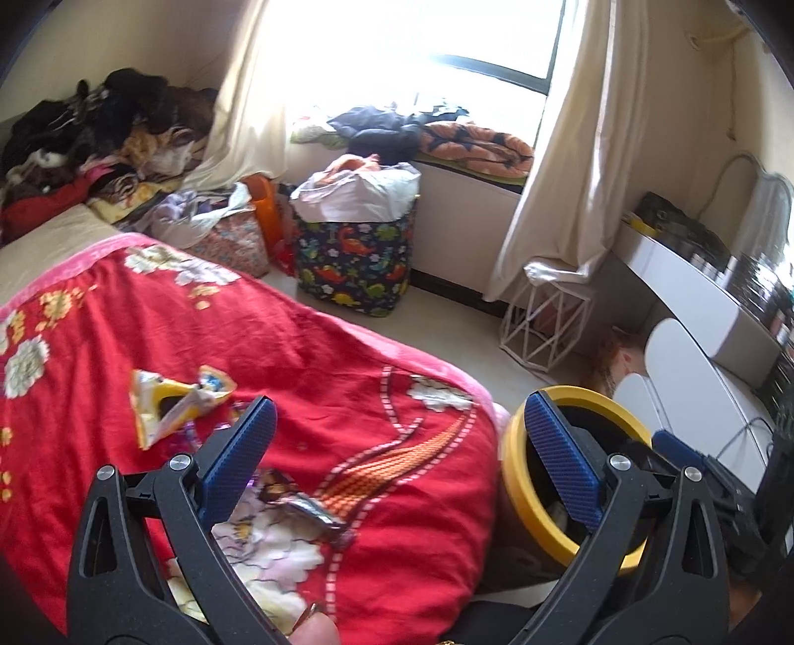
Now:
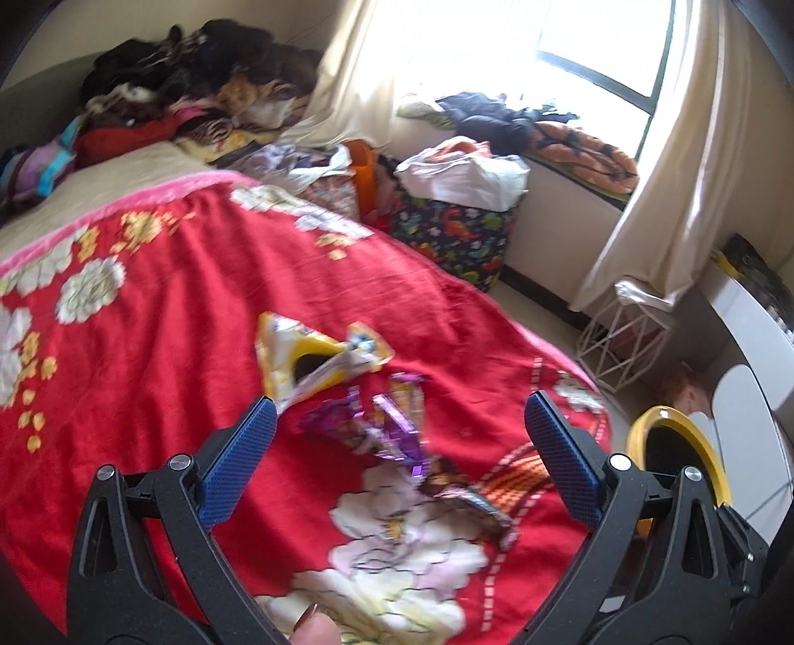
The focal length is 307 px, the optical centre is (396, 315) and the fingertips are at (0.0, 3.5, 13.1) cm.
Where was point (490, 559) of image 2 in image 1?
[326, 557]
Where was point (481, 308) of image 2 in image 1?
[325, 331]
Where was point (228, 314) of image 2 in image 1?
[118, 373]
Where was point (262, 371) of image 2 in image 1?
[135, 415]
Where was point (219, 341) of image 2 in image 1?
[110, 396]
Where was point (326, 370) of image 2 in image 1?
[182, 408]
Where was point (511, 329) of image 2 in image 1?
[358, 344]
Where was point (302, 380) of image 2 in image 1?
[163, 418]
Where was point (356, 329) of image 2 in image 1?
[206, 371]
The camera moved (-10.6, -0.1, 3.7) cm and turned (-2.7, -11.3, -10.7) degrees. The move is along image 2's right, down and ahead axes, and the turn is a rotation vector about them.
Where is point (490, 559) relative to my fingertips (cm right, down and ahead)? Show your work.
In image 1: (326, 557)
Lens distortion: too large to triangulate
Estimated depth ~ 14.3 cm
Right of the camera ~ 6.0 cm
Down from the camera ~ 15.7 cm
Offset = (right, down, depth) - fingertips = (6.0, 15.7, 14.3) - (0.0, 3.5, 13.1) = (6.0, 12.2, 1.2) cm
Would closing now pinch that exact spot? no
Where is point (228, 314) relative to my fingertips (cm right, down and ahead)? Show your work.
In image 1: (118, 373)
Lens distortion: too large to triangulate
Estimated depth ~ 23.9 cm
Right of the camera ~ -14.7 cm
Down from the camera ~ -0.1 cm
Offset = (right, down, depth) - fingertips = (-14.7, -0.1, 23.9) - (0.0, 3.5, 13.1) = (-14.7, -3.6, 10.8) cm
Would closing now pinch that exact spot? no
